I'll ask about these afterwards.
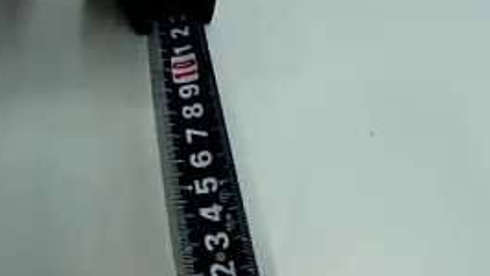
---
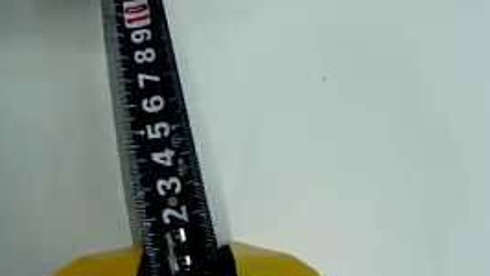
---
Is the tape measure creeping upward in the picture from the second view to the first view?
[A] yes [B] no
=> B
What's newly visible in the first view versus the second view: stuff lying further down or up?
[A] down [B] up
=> B
